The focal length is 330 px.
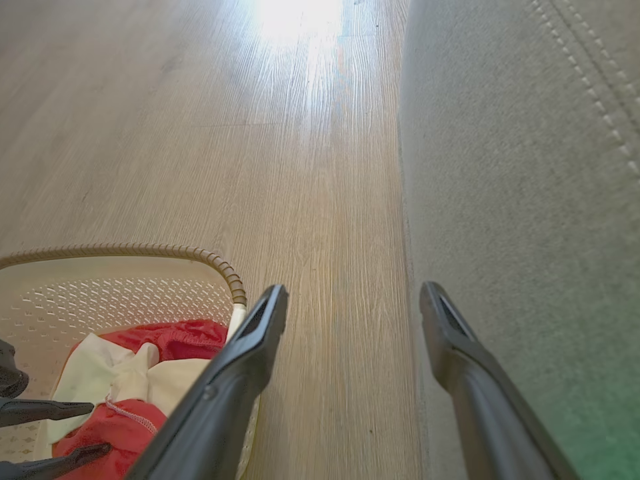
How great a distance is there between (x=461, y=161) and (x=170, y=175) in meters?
0.514

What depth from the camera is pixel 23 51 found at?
0.901 metres

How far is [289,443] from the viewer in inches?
13.90

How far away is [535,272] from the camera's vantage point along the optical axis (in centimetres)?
12.6

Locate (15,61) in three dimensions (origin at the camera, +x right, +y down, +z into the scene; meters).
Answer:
(-0.779, -0.459, 0.873)

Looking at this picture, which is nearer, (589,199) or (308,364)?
(589,199)

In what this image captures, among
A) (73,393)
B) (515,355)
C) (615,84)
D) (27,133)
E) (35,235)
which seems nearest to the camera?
(615,84)

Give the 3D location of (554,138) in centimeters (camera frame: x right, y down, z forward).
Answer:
(9.2, -4.0, 12.2)

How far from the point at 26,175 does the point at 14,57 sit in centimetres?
52.4

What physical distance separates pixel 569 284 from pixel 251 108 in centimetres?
64.0

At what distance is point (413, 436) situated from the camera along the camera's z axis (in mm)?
341

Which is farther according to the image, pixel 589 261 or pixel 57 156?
pixel 57 156

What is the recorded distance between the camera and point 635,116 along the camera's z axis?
93mm

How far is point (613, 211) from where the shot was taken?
0.310 feet

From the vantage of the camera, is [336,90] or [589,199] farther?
[336,90]

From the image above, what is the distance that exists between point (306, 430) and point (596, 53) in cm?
38.7

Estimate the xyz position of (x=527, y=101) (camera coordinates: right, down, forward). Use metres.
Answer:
(0.093, -0.062, 0.139)

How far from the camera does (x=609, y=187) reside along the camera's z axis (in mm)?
97

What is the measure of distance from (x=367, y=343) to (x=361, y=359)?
0.065 ft

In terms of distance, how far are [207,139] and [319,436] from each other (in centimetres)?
51.2

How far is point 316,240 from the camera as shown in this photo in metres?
0.479

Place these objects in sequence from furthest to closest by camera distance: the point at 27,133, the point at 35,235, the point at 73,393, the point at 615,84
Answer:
the point at 27,133
the point at 35,235
the point at 73,393
the point at 615,84

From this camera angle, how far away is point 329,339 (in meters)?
0.405
